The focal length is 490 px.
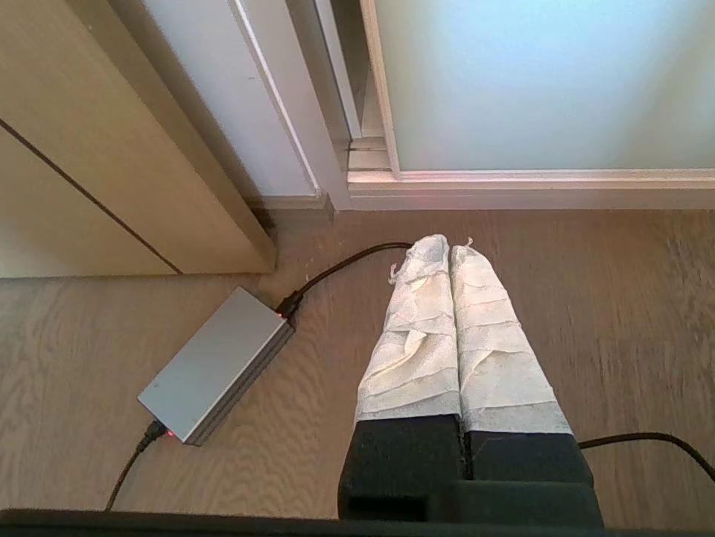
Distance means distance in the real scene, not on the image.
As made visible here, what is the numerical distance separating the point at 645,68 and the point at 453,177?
302 mm

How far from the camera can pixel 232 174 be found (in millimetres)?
734

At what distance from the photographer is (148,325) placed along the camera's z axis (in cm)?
81.2

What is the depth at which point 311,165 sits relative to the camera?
72.6cm

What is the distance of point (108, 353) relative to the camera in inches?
31.61

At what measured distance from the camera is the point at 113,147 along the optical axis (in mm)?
514

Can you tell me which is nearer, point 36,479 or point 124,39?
point 124,39

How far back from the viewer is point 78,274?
0.826 meters

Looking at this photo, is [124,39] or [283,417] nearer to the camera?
[124,39]

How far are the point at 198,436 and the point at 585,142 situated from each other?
67.5cm

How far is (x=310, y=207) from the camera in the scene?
797 millimetres

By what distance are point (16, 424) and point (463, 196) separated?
0.776m

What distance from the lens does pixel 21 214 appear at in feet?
2.141

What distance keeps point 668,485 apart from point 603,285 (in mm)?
287

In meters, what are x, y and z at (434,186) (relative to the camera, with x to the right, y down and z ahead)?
(0.125, -0.131, 0.772)

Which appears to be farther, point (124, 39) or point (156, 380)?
point (156, 380)

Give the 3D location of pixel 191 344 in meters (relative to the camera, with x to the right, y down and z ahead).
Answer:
(-0.235, 0.109, 0.717)
